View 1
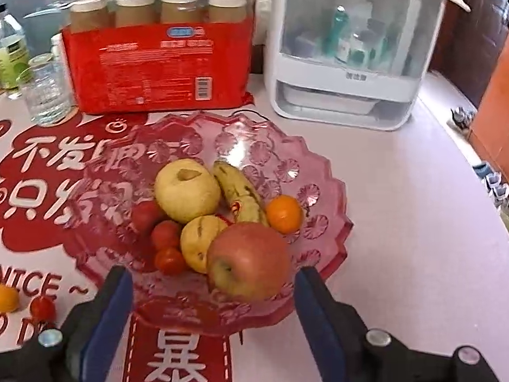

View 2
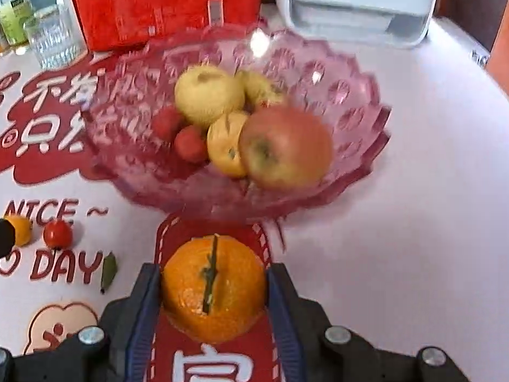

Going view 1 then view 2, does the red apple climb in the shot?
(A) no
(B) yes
B

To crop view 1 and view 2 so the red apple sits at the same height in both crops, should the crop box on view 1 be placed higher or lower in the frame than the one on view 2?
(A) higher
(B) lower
B

